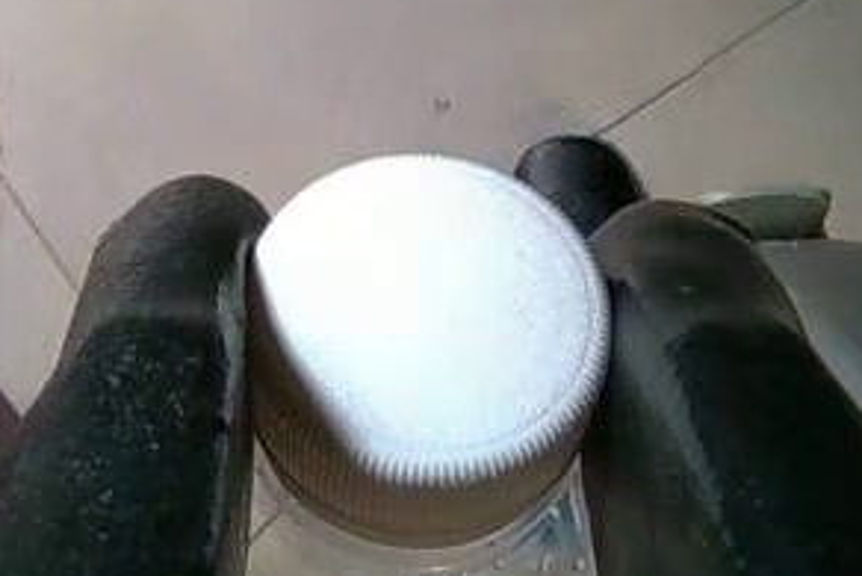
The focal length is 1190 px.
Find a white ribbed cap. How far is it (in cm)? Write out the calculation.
Position in the image: (426, 296)
Endpoints: (429, 158), (429, 542)
Apparent span = 542 - 158 = 384 px
True span ≈ 3.0 cm
Distance = focal length · true span / apparent span = 1190 · 3.0 / 384 = 9.3 cm
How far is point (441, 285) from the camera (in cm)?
8.7
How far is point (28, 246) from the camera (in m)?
0.696
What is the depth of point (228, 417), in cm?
6.9
